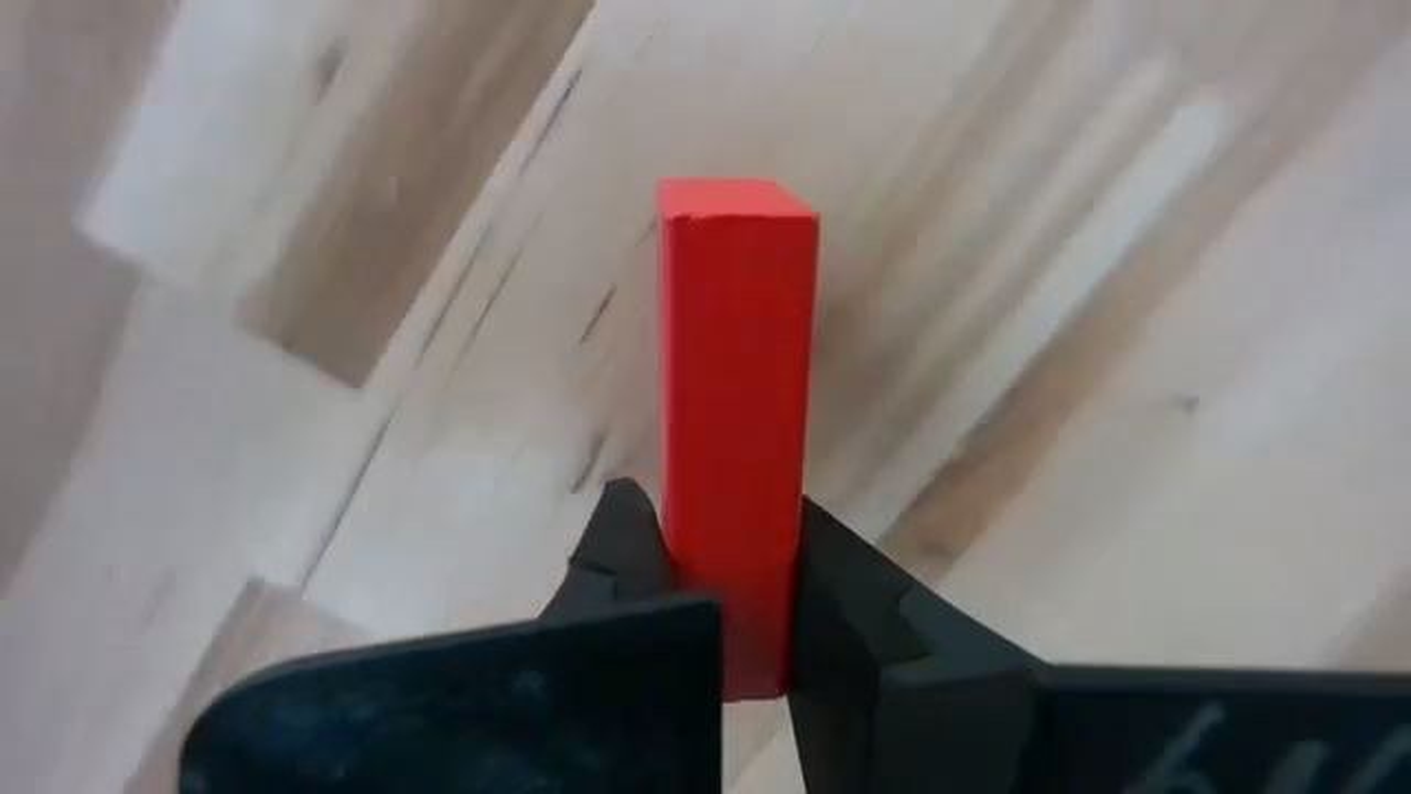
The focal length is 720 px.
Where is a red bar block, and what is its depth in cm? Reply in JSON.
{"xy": [737, 228], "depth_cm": 6.6}
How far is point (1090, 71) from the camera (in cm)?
10.7
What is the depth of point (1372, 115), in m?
0.11
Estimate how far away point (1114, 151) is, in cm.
11.1
